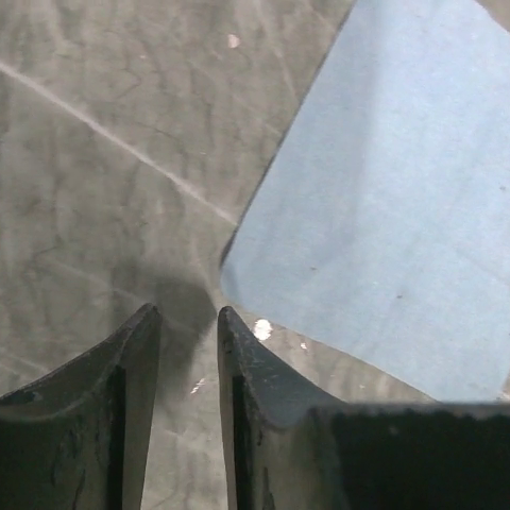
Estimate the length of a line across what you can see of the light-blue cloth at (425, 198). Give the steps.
Actual size ~ 13.9 cm
Edges: (348, 352), (509, 34)
Size in pixels = sqrt((509 - 348)**2 + (352 - 34)**2) = 356 px
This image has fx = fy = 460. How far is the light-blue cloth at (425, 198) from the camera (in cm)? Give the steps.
Depth = focal length * actual size / size in pixels = 460 * 13.9 / 356 = 18.0 cm
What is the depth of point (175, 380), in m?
0.158
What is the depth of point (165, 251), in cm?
15.2
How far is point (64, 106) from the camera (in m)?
0.140
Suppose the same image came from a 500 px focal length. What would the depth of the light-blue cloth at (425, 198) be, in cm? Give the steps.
Depth = focal length * actual size / size in pixels = 500 * 13.9 / 356 = 19.5 cm
